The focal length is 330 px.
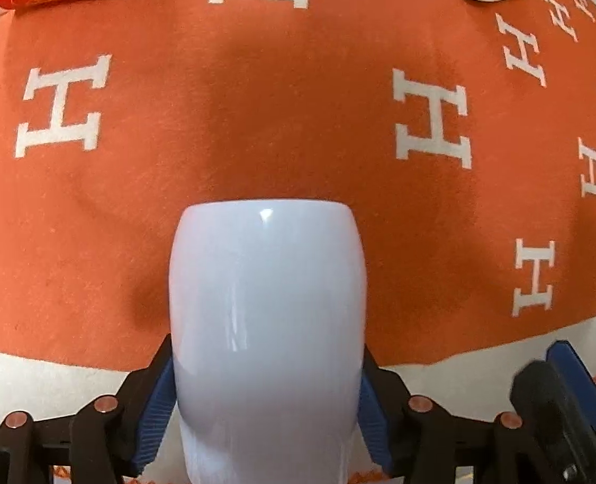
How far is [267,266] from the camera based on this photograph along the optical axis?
0.269 ft

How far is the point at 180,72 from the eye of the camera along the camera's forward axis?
11.7 centimetres

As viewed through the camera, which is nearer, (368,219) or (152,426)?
(152,426)

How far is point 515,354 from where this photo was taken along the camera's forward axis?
0.549ft

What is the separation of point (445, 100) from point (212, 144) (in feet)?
0.382

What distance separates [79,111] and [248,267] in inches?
4.18

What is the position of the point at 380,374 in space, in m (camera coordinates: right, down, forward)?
(0.027, 0.042, 0.095)

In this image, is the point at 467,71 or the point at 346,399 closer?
the point at 346,399

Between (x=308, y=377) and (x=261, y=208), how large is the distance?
0.154 ft

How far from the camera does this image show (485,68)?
0.148 meters

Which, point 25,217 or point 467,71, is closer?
point 25,217

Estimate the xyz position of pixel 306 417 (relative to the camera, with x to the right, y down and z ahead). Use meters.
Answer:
(0.003, 0.050, 0.083)

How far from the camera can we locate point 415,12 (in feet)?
0.450

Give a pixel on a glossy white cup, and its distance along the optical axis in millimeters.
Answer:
(266, 343), 80 millimeters

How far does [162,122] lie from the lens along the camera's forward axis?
4.64 inches

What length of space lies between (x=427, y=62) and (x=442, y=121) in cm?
3.3

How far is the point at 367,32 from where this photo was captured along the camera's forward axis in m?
0.132

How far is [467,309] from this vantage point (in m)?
0.154
